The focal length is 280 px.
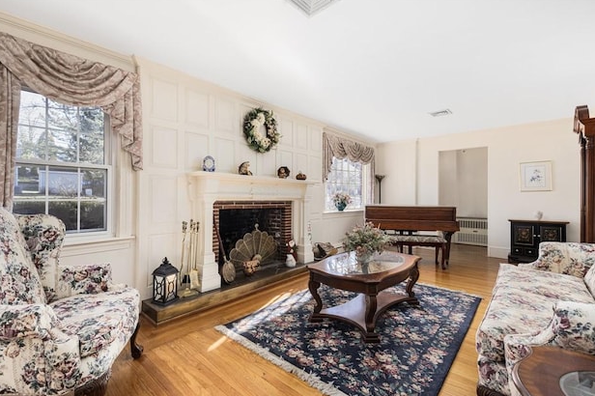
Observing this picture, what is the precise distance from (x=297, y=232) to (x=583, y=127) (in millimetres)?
3575

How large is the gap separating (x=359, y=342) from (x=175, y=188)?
95.0 inches

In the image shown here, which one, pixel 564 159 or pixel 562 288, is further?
pixel 564 159

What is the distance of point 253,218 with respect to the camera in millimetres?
4334

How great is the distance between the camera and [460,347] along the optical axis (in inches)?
84.9

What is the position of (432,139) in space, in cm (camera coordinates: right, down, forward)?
(298, -129, 614)

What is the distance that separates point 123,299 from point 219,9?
7.00ft

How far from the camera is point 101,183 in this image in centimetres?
273

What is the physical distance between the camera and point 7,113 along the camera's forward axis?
2.06 metres

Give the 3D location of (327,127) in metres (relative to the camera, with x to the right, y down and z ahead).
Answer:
(0.59, -1.35, 5.36)

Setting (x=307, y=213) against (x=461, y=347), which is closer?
(x=461, y=347)

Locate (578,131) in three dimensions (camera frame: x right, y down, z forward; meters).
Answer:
(3.15, -0.74, 3.12)

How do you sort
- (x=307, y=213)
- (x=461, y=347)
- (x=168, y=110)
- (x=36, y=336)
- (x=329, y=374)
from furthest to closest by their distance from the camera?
(x=307, y=213)
(x=168, y=110)
(x=461, y=347)
(x=329, y=374)
(x=36, y=336)

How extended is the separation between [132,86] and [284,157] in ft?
7.41

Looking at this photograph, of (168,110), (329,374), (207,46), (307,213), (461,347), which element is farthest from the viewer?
(307,213)

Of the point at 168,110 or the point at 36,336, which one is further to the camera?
the point at 168,110

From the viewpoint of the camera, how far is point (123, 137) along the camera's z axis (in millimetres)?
2676

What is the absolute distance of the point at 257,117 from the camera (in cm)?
382

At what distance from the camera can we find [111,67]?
2605 millimetres

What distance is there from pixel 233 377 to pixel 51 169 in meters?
2.34

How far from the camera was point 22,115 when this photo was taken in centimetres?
229

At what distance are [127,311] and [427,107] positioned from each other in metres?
4.41

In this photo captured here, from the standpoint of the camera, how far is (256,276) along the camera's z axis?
3.61 metres
